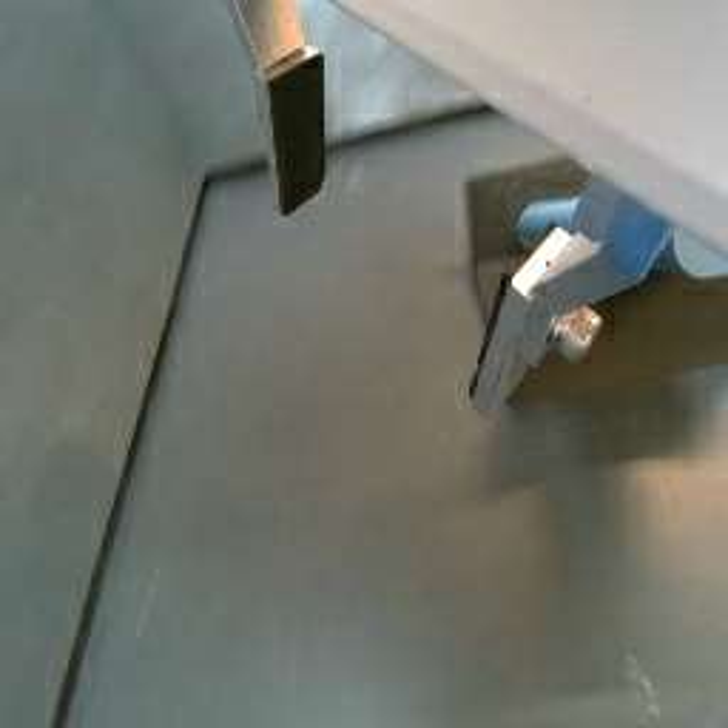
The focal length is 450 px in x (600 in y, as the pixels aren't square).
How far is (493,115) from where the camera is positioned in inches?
14.72

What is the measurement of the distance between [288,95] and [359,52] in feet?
0.87

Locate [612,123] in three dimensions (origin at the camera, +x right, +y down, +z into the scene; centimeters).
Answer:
(3.6, -2.6, 6.2)

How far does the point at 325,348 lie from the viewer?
271mm

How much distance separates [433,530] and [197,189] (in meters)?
0.30

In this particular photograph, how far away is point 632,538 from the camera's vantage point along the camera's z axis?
0.18 metres

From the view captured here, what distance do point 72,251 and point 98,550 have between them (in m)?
0.14

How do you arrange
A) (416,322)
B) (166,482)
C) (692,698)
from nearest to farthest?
(692,698)
(166,482)
(416,322)

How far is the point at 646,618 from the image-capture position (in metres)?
0.17

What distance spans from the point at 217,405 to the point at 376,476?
104mm

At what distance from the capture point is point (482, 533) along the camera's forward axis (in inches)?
7.78

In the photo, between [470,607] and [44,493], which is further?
[44,493]

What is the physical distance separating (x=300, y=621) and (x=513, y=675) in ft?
0.29

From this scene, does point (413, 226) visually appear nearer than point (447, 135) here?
Yes

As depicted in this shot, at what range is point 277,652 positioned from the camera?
18.7 centimetres

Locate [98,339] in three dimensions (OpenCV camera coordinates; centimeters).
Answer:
(-15.2, -1.2, 26.1)

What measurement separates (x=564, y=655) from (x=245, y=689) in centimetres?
12.7

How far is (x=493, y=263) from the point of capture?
272 mm

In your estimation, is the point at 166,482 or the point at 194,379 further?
the point at 194,379

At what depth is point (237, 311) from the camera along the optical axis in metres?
0.30

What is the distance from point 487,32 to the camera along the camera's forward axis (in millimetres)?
70

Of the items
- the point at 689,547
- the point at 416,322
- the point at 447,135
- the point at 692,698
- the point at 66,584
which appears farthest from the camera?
the point at 447,135

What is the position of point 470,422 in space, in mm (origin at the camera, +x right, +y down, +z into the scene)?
(59, 21, 228)
